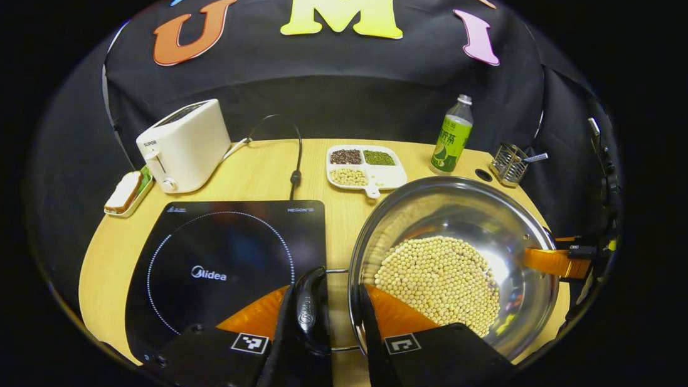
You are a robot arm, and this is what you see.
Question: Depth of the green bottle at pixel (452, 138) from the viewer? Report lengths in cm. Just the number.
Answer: 33.2

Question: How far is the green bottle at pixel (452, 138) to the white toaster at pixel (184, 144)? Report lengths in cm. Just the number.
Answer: 48.7

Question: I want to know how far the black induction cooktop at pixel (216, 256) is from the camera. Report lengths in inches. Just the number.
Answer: 7.1

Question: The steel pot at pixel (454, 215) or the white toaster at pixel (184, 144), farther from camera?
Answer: white toaster

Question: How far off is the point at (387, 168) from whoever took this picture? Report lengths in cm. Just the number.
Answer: 38.9

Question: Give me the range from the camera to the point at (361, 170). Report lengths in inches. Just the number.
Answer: 15.0

